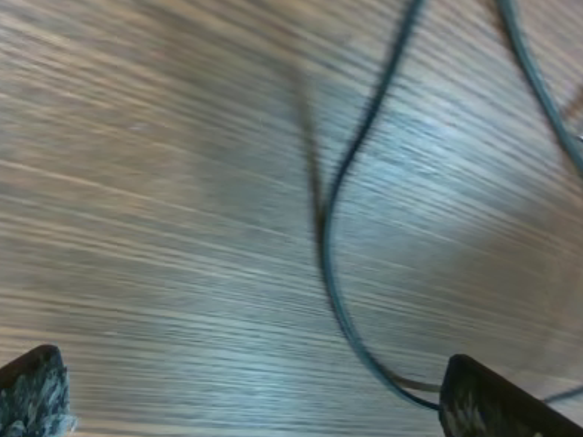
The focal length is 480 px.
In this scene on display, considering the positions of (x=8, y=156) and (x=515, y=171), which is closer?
(x=8, y=156)

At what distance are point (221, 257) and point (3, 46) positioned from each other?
7.7cm

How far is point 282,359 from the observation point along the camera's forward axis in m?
0.17

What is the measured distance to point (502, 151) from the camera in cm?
16.8

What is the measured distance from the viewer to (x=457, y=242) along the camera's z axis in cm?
18.0

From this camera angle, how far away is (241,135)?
0.13 metres

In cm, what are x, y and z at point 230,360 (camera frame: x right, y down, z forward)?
(-2.1, 4.8, 16.2)

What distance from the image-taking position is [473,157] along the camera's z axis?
0.539 feet

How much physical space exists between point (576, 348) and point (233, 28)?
0.771 feet

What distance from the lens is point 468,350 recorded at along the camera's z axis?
21.4cm

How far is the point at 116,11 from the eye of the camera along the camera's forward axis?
0.10m

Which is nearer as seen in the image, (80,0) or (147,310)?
(80,0)

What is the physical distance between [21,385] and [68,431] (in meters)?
0.09

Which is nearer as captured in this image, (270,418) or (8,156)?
(8,156)

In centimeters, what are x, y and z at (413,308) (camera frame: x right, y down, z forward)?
(4.6, 3.4, 18.7)

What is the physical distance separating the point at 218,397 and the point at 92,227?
0.262 ft

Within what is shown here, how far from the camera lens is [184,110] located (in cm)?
11.8

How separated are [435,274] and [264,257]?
7.1cm

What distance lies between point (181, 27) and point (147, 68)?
1.3 centimetres

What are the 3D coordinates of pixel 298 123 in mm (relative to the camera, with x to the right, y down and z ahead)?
(2, -26, 133)

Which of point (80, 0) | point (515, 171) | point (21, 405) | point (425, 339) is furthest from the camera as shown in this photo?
point (425, 339)

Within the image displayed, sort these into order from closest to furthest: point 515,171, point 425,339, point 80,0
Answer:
point 80,0 → point 515,171 → point 425,339

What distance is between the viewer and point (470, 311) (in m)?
0.20
